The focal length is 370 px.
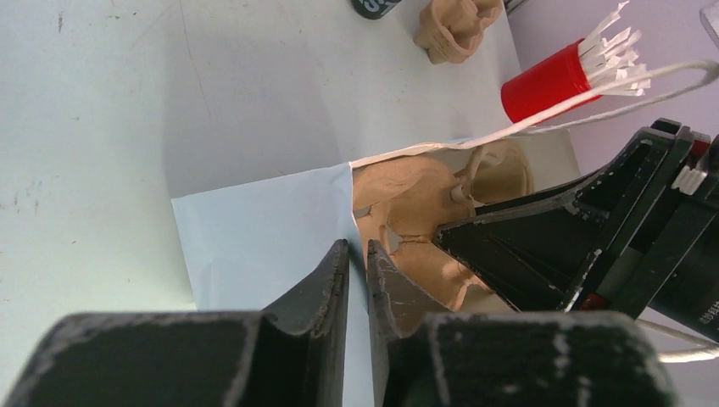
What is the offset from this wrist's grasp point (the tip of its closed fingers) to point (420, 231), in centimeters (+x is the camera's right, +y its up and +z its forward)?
(3.9, 0.1, 7.9)

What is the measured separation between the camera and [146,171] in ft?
1.193

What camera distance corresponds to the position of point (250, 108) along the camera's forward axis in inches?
17.24

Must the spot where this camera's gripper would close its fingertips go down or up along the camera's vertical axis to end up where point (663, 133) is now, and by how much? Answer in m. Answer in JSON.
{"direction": "up", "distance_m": 0.044}

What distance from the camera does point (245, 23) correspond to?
460 mm

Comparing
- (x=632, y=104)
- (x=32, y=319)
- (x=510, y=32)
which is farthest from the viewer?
(x=510, y=32)

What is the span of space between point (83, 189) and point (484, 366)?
1.325 feet

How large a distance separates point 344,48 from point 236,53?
165 millimetres

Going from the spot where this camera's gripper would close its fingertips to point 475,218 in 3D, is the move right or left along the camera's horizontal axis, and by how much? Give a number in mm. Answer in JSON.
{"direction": "right", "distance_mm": 66}

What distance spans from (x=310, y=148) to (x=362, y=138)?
0.085 metres

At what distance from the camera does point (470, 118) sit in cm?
65.6

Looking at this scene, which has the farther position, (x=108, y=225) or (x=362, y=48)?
(x=362, y=48)

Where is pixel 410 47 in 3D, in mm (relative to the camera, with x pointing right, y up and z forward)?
(84, 266, 616)

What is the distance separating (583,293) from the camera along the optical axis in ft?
0.531

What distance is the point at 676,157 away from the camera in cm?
12.8

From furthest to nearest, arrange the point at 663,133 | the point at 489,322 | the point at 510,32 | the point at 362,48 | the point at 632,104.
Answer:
the point at 510,32 → the point at 632,104 → the point at 362,48 → the point at 663,133 → the point at 489,322

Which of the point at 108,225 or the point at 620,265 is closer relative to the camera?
the point at 620,265

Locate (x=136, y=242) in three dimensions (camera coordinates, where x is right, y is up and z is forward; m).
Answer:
(-0.215, -0.035, 0.346)

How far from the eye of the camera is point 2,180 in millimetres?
305

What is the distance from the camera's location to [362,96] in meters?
0.534

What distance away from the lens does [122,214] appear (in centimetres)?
34.5

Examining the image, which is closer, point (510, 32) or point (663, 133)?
point (663, 133)

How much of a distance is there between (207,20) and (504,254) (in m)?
0.433

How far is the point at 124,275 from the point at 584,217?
36.8cm

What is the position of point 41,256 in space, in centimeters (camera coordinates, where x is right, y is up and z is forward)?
(-27.2, -4.4, 30.7)

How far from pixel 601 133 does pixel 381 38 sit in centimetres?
48.3

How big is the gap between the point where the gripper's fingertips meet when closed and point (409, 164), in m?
0.066
